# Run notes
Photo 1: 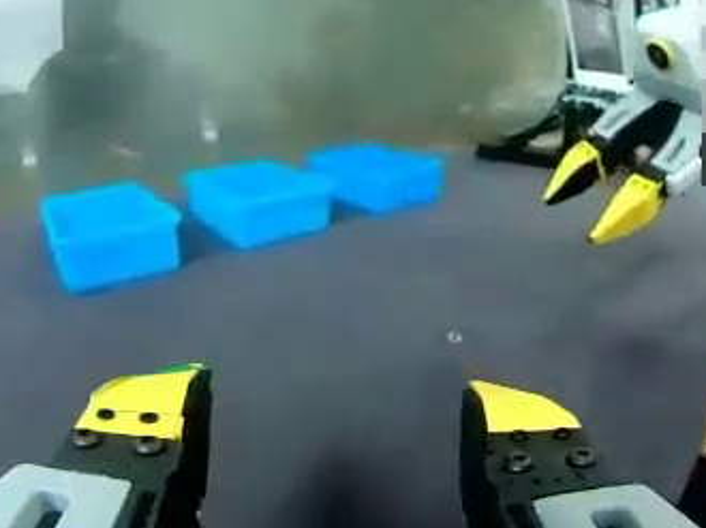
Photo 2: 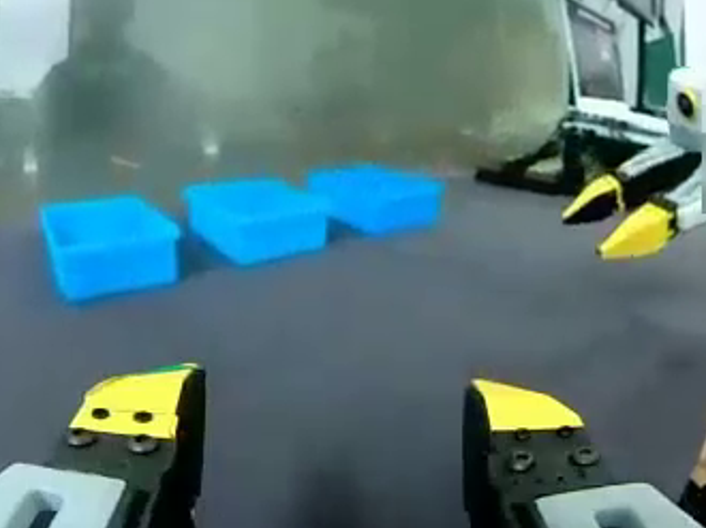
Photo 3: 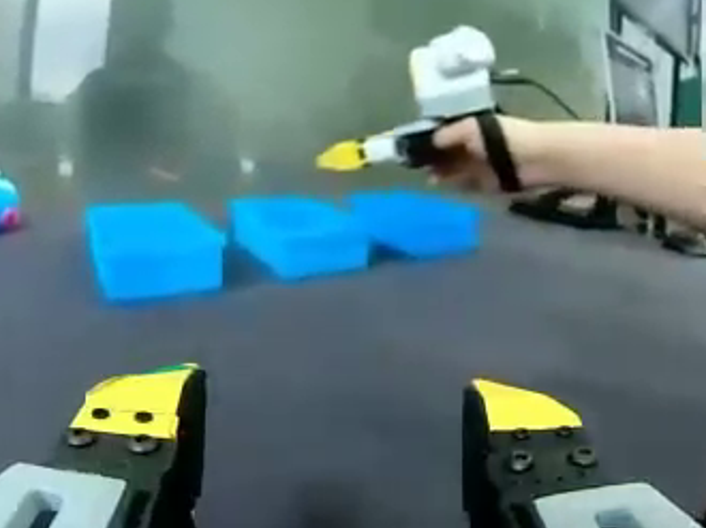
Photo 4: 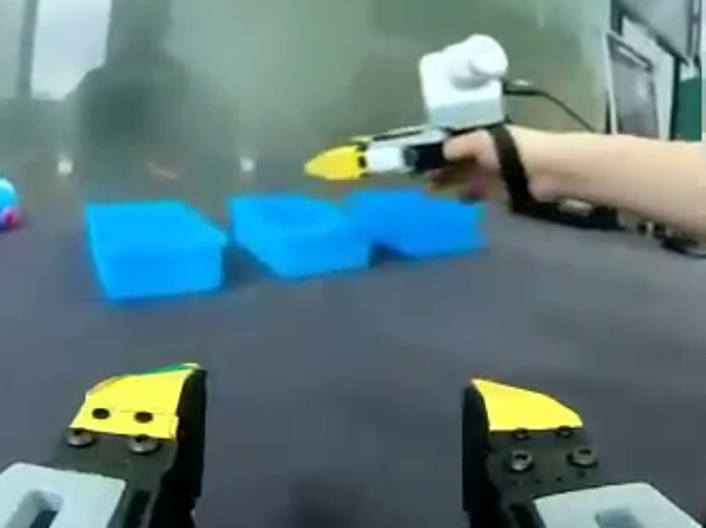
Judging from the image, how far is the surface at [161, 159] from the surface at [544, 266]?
568mm
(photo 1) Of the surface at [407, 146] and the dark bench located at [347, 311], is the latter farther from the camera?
no
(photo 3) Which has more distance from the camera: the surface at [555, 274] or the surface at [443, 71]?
the surface at [555, 274]
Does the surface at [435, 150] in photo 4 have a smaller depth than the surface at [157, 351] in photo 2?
no
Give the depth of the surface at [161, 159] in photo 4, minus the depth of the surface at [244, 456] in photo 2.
412mm
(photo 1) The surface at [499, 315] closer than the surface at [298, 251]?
yes
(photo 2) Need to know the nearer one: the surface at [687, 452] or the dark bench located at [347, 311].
the surface at [687, 452]
